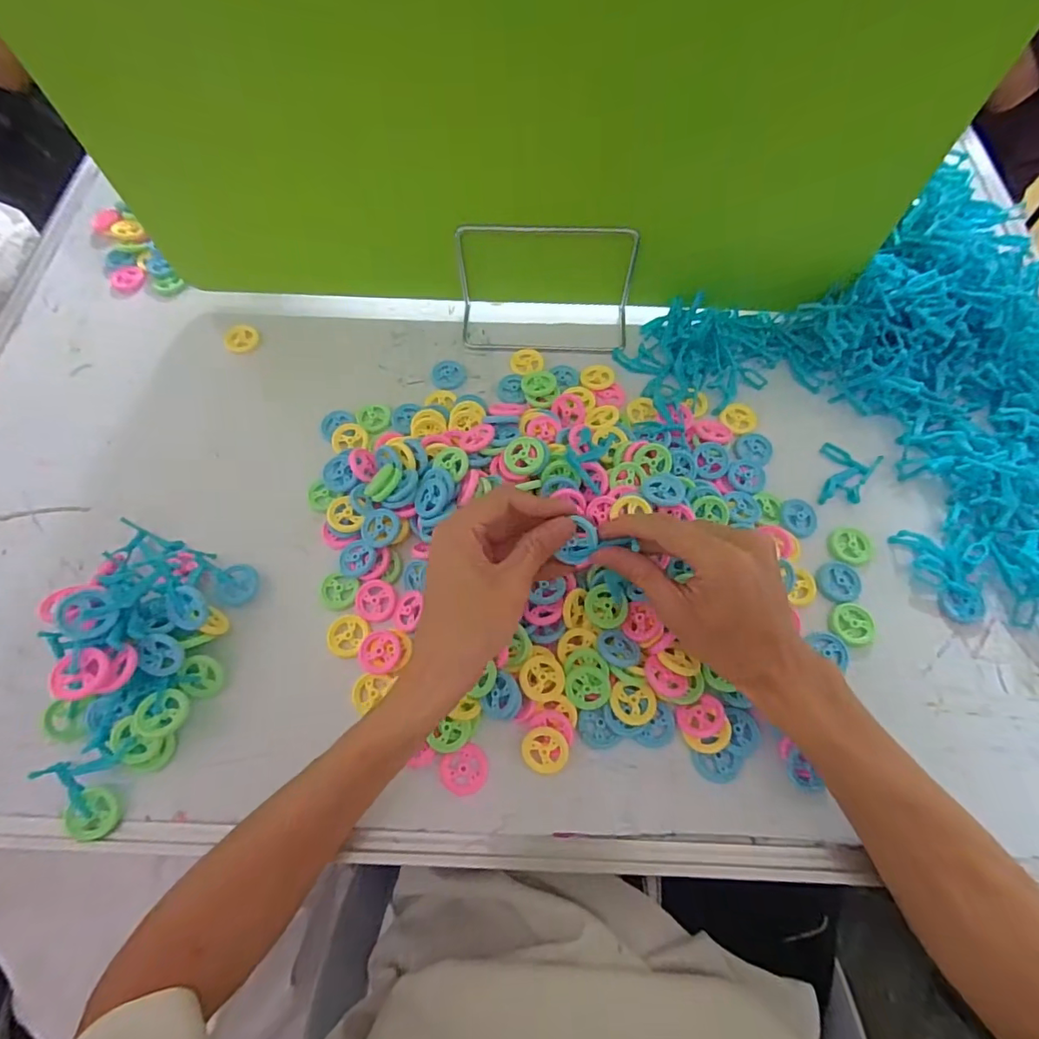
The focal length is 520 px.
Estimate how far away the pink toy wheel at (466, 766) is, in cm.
32.9
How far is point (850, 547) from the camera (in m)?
0.382
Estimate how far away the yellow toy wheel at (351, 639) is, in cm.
36.7
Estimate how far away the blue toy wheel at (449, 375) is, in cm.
46.0
